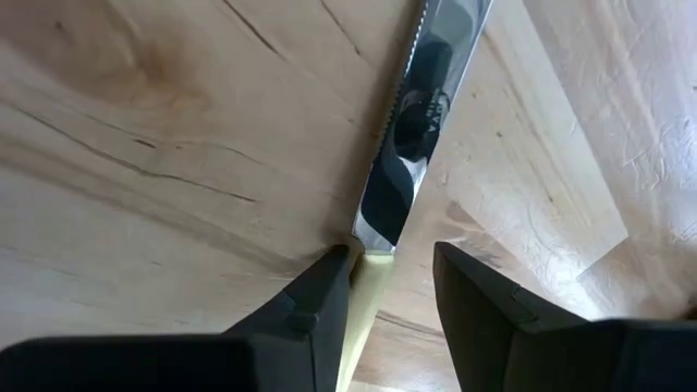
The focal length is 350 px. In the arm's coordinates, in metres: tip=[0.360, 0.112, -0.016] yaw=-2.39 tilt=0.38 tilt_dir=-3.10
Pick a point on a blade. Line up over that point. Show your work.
Blade: pixel (398, 190)
Spot straight below the gripper: (389, 257)
Error right in the image ≈ -0.003 m
Error up in the image ≈ 0.032 m
Image right, in the arm's axes = (cos(yaw), sin(yaw)) = (cos(-2.39), sin(-2.39)) = (-0.731, -0.683)
Image up, in the arm's axes = (-sin(yaw), cos(yaw)) = (0.683, -0.731)
Move = error right * image right + error up * image up = -0.003 * (-0.731, -0.683) + 0.032 * (0.683, -0.731) = (0.024, -0.021) m
Goal = tip + move = (0.360, 0.112) + (0.024, -0.021) = (0.384, 0.091) m
Distance to move = sqrt(0.024^2 + (-0.021)^2) = 0.032 m
Lined up to begin with (within 0.02 m)? 0.032 >= 0.02, so no
